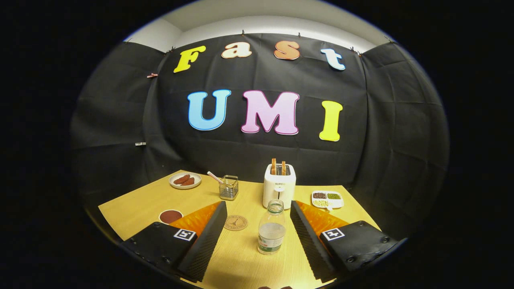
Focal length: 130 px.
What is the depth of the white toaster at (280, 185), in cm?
47.9
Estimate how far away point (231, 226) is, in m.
0.365
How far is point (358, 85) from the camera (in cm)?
66.9
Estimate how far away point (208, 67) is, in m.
0.734
